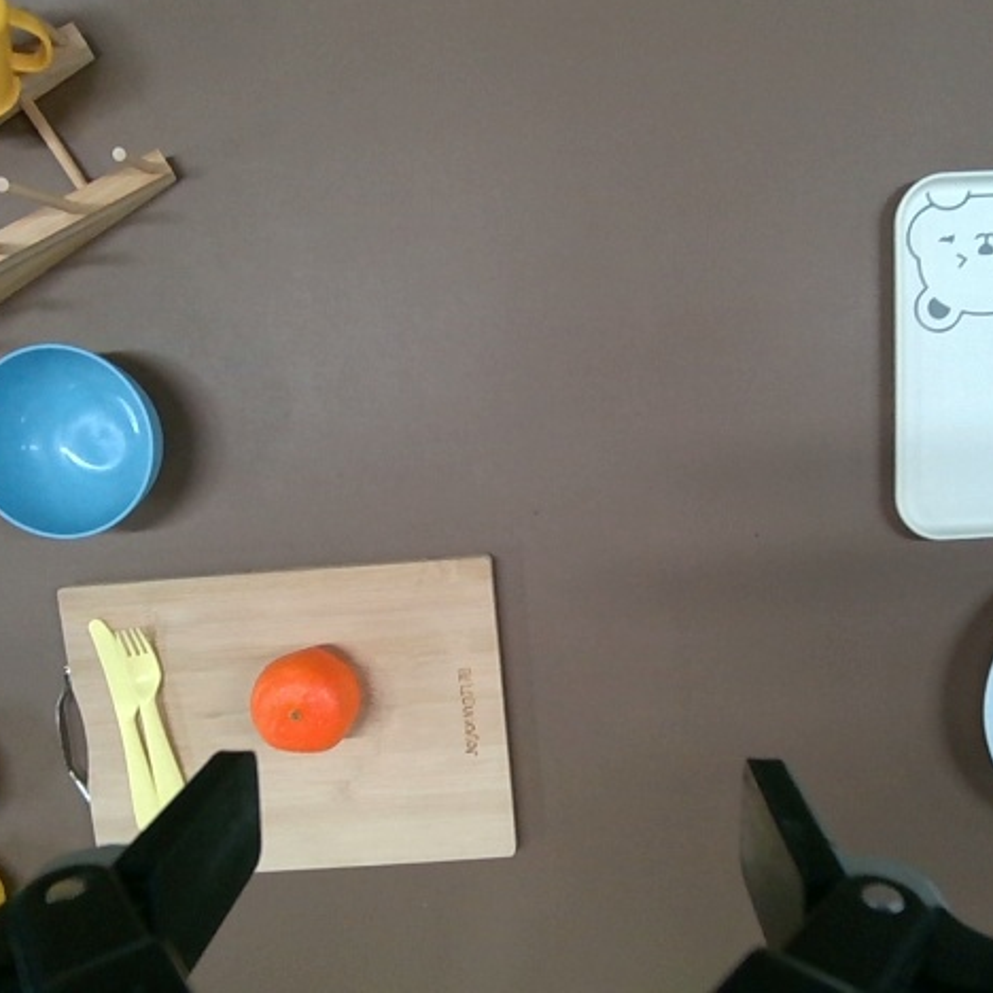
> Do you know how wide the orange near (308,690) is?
Around 0.076 m, I'd say.
